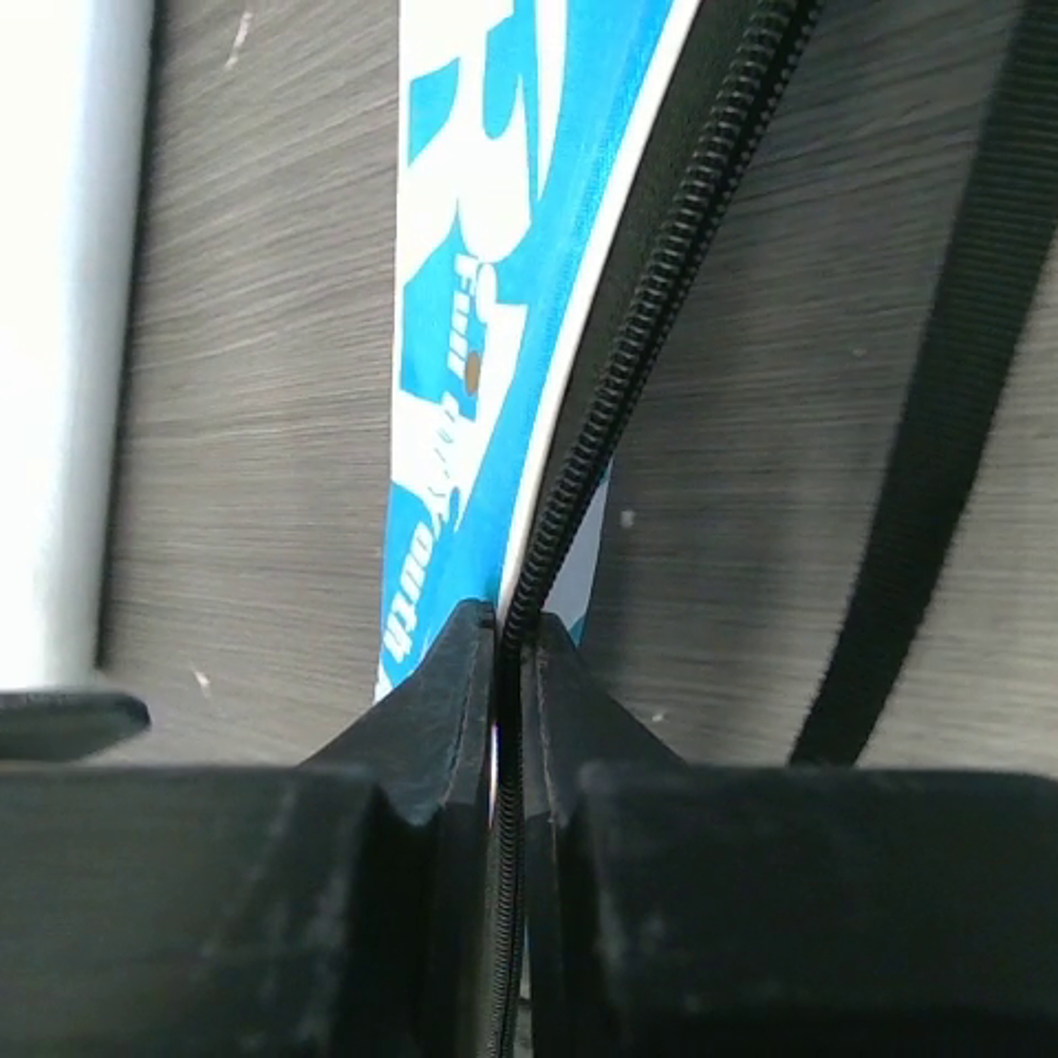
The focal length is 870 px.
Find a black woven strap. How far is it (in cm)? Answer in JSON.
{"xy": [959, 375], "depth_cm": 19.4}
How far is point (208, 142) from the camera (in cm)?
34.8
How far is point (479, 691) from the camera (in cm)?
10.3
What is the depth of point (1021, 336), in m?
0.18
